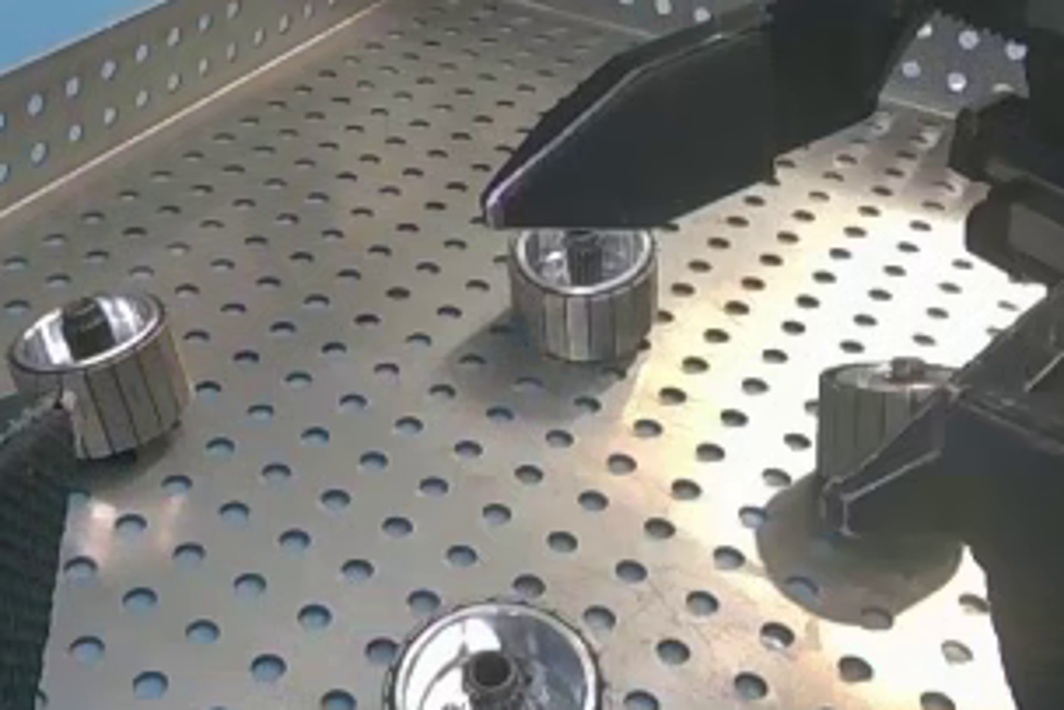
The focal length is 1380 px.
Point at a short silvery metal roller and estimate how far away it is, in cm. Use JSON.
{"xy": [103, 351], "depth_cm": 28.7}
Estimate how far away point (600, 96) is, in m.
0.198
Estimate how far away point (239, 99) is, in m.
0.436
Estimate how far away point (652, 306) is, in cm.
32.3
